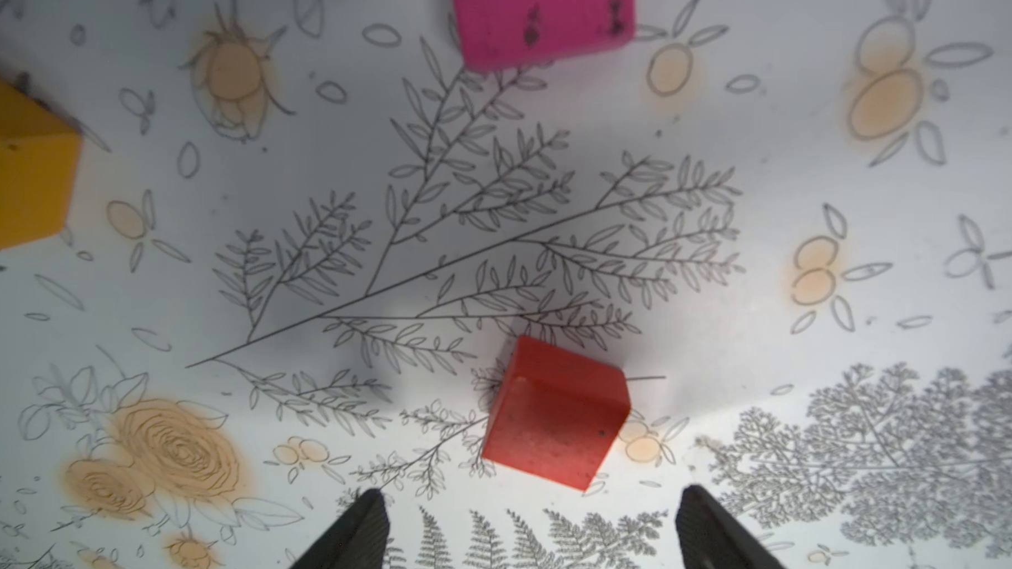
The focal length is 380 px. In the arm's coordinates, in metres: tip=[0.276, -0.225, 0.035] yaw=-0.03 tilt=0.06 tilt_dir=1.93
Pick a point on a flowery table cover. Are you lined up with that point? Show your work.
Flowery table cover: pixel (754, 204)
Spot straight below the gripper: (529, 484)
Offset right in the picture ≈ 0.049 m
Offset up in the picture ≈ 0.068 m
Picture right, in the arm's axes = (cos(yaw), sin(yaw)) = (cos(-0.03), sin(-0.03)) = (1.000, -0.030)
Picture up, in the arm's axes = (-sin(yaw), cos(yaw)) = (0.030, 1.000)
Move = offset right × picture right + offset up × picture up = 0.049 × (1.000, -0.030) + 0.068 × (0.030, 1.000) = (0.051, 0.067) m
Goal = tip + move = (0.276, -0.225) + (0.051, 0.067) = (0.327, -0.158) m
Distance to move = √(0.051² + 0.067²) = 0.084 m
Lined up (within 0.02 m)? 0.084 ≥ 0.02, so no
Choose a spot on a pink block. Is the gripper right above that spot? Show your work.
Pink block: pixel (535, 9)
Spot straight below the gripper: (529, 484)
Offset right in the picture ≈ 0.001 m
Offset up in the picture ≈ 0.099 m
Picture right, in the arm's axes = (cos(yaw), sin(yaw)) = (cos(-0.03), sin(-0.03)) = (1.000, -0.030)
Picture up, in the arm's axes = (-sin(yaw), cos(yaw)) = (0.030, 1.000)
Move = offset right × picture right + offset up × picture up = 0.001 × (1.000, -0.030) + 0.099 × (0.030, 1.000) = (0.004, 0.099) m
Goal = tip + move = (0.276, -0.225) + (0.004, 0.099) = (0.280, -0.126) m
Distance to move = √(0.004² + 0.099²) = 0.099 m
Lined up (within 0.02 m)? 0.099 ≥ 0.02, so no
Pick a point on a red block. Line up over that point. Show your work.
Red block: pixel (561, 406)
Spot straight below the gripper: (529, 484)
Offset right in the picture ≈ 0.008 m
Offset up in the picture ≈ 0.025 m
Picture right, in the arm's axes = (cos(yaw), sin(yaw)) = (cos(-0.03), sin(-0.03)) = (1.000, -0.030)
Picture up, in the arm's axes = (-sin(yaw), cos(yaw)) = (0.030, 1.000)
Move = offset right × picture right + offset up × picture up = 0.008 × (1.000, -0.030) + 0.025 × (0.030, 1.000) = (0.009, 0.025) m
Goal = tip + move = (0.276, -0.225) + (0.009, 0.025) = (0.285, -0.200) m
Distance to move = √(0.009² + 0.025²) = 0.027 m
Lined up before moving (within 0.02 m)? 0.027 ≥ 0.02, so no
